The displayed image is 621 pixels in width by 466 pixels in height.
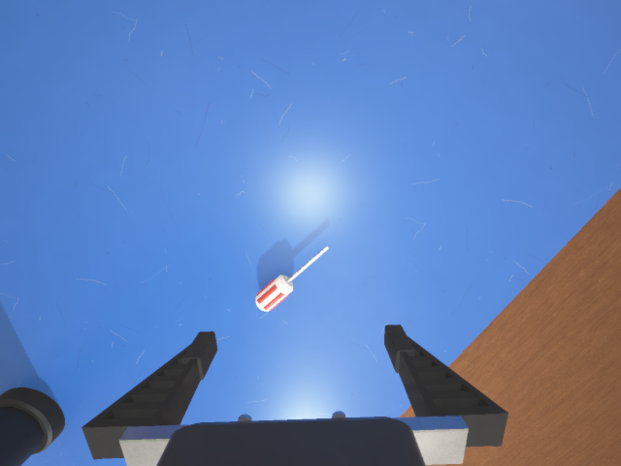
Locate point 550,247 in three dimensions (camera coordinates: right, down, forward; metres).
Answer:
(0.256, 0.015, 0.276)

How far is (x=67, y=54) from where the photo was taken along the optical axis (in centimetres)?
24.0

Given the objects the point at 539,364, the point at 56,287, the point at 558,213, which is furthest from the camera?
the point at 539,364

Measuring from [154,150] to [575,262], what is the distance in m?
1.598

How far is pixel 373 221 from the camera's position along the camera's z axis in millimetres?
273

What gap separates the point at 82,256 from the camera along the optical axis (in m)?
0.289

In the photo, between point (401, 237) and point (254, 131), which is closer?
point (254, 131)

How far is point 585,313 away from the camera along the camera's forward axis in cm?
119.3

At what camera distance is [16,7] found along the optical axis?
232 millimetres

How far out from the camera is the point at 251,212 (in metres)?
0.273

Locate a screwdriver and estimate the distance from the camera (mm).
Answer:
[280,286], 269 mm

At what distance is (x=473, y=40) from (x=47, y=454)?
715mm

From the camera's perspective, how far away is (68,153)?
0.859ft

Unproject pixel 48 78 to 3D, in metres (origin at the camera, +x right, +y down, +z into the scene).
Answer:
(-0.248, -0.147, 0.245)

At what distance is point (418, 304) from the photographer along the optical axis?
0.968ft

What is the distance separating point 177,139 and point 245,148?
6.8 cm

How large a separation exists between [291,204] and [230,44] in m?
0.155

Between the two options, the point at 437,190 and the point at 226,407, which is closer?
the point at 437,190
